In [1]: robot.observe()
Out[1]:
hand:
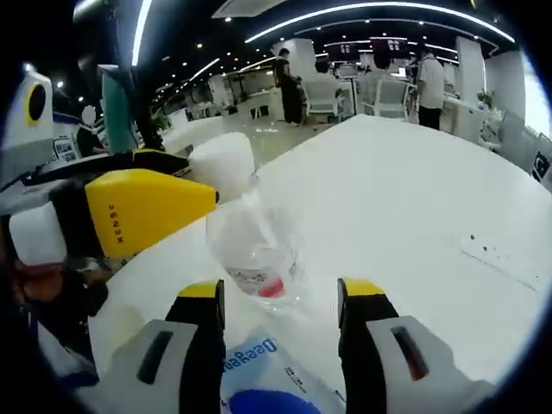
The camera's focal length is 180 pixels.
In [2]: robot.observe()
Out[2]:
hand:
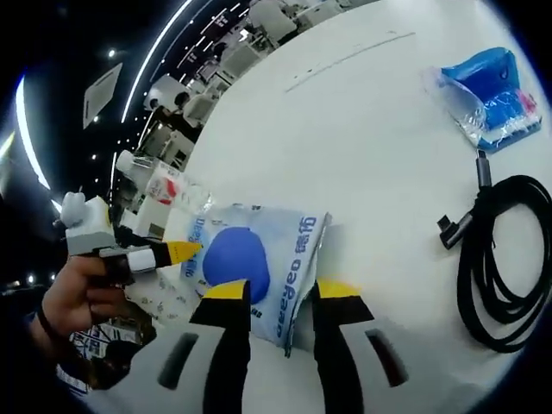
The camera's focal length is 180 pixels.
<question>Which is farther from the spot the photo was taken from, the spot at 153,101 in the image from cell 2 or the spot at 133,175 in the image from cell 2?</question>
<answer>spot at 153,101 in the image from cell 2</answer>
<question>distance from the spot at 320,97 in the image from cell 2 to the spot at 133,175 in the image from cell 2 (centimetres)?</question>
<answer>29</answer>
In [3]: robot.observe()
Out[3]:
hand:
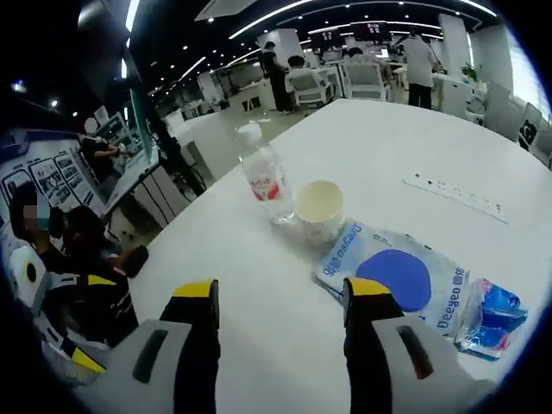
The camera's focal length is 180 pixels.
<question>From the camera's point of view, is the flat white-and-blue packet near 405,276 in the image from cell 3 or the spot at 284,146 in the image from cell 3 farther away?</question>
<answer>spot at 284,146 in the image from cell 3</answer>
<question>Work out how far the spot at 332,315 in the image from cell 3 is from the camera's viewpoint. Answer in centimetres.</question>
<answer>18</answer>
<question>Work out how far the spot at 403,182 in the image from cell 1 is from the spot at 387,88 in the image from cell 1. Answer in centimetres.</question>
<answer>192</answer>
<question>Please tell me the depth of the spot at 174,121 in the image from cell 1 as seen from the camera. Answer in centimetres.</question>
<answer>206</answer>
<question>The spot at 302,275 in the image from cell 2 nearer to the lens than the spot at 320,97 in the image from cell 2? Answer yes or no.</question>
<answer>Yes</answer>
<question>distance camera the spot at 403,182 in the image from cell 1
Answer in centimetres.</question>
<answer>29</answer>
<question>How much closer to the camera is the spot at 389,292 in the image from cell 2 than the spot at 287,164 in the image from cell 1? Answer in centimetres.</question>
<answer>34</answer>
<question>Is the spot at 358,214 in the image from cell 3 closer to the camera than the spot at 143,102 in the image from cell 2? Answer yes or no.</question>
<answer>Yes</answer>
